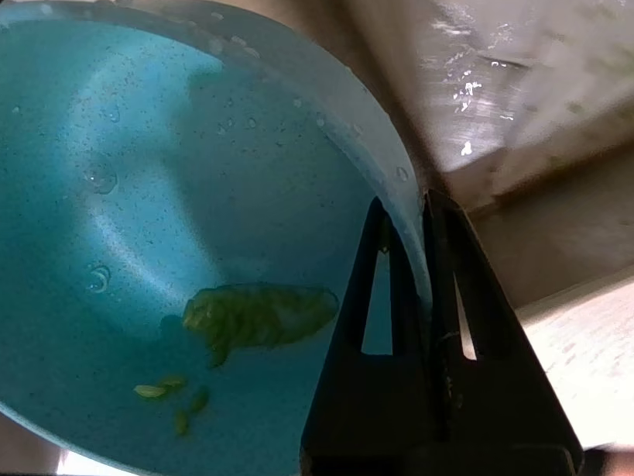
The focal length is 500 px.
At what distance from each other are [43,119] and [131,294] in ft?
0.20

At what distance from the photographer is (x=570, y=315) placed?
302 mm

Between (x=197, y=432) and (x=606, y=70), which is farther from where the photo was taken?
(x=606, y=70)

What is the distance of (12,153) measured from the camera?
13.6cm

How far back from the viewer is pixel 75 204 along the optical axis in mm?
155

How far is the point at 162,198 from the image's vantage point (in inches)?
6.32

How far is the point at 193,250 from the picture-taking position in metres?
0.17

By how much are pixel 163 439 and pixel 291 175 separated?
8.7 cm

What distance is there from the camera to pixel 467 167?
47.7 centimetres

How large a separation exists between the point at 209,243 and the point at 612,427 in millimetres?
308

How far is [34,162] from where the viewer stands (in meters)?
0.14

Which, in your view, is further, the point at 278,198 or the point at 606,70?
the point at 606,70

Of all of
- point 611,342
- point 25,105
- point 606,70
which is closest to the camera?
point 25,105

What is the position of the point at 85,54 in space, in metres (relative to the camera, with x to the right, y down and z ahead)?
(-0.055, -0.044, 0.124)

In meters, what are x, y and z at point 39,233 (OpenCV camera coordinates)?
(-0.079, -0.001, 0.151)

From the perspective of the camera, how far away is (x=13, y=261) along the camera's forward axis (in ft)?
0.48

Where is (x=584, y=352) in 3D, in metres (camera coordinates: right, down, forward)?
(0.173, 0.074, 0.306)

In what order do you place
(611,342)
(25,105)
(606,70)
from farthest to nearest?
(606,70) > (611,342) > (25,105)

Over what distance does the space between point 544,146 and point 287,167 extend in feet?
1.25

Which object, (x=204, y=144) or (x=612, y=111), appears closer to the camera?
(x=204, y=144)

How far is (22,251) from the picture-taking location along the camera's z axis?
148 mm

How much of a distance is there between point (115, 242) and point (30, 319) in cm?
3.2

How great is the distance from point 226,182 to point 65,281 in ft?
0.19
